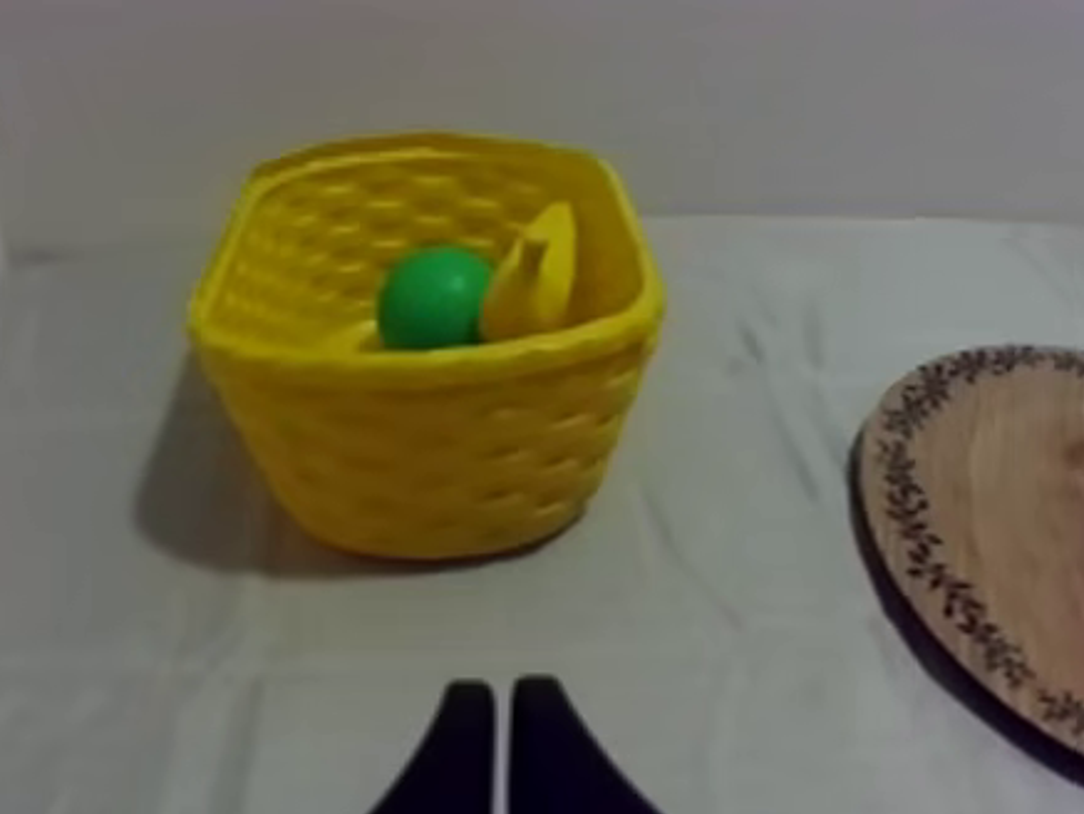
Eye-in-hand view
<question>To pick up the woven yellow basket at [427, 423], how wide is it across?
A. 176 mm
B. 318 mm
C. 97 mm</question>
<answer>A</answer>
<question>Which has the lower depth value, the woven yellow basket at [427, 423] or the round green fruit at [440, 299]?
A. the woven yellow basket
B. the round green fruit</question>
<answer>A</answer>
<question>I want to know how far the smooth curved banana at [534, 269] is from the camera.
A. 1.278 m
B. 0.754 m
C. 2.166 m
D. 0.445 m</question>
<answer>D</answer>
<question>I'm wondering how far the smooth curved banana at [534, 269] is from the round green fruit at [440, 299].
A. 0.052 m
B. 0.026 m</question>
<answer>A</answer>
